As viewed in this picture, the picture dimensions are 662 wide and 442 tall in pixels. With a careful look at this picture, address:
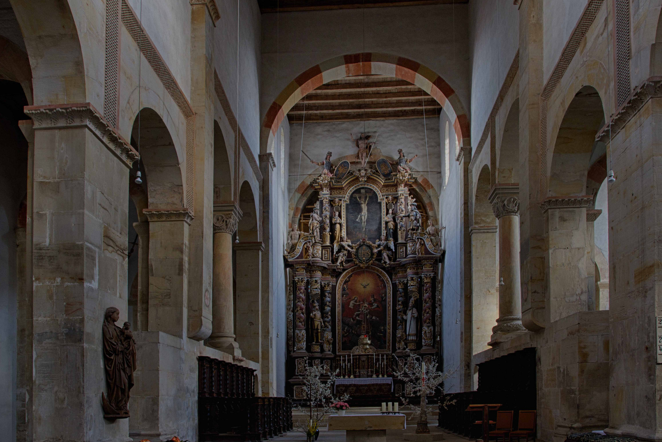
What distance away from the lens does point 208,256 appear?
13.8 meters

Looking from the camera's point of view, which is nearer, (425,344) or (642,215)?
(642,215)

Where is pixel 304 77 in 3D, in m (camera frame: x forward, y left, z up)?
(21.46, 0.72, 3.97)

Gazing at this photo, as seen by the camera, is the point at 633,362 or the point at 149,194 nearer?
the point at 633,362

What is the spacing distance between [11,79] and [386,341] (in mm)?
18887

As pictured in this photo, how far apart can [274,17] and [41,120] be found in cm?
1439

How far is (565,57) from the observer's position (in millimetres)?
11291

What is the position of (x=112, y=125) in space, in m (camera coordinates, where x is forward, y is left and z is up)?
(9.16, 2.58, 1.12)

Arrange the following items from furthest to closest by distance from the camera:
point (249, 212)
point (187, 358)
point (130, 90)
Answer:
point (249, 212)
point (187, 358)
point (130, 90)

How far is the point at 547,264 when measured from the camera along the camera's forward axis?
11.9m

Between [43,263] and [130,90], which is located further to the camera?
[130,90]

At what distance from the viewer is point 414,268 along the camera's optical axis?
88.6 ft

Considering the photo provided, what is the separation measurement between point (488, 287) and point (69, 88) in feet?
43.9

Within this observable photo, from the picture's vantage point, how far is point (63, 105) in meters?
8.27

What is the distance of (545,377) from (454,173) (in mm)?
12169

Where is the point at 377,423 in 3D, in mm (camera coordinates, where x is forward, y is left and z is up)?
(9563, -573, -2506)

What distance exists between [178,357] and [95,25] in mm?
5357

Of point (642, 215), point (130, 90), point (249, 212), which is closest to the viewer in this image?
point (642, 215)

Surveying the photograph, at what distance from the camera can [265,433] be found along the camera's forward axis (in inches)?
565

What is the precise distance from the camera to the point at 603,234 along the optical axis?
19857 millimetres

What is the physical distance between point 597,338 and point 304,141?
64.1 ft

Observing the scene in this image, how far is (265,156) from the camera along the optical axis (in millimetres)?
21222

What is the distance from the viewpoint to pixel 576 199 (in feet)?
38.6
